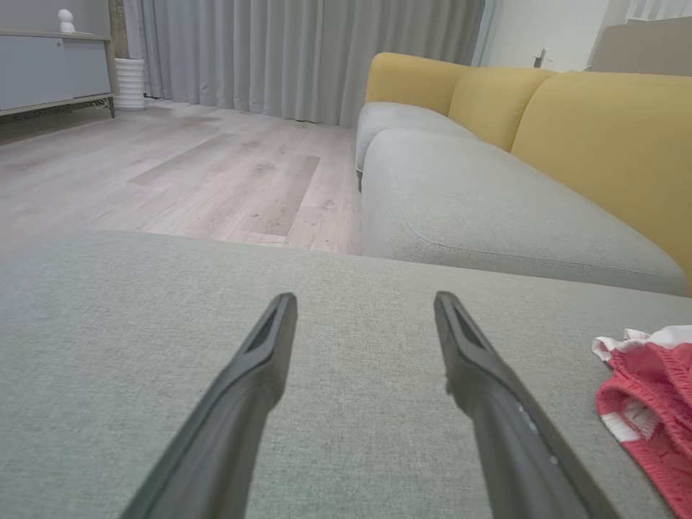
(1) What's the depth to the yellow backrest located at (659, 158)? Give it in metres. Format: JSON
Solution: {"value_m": 0.742}
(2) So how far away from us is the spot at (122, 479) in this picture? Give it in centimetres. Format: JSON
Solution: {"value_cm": 15.9}
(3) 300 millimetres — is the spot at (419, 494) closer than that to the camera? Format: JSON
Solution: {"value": true}
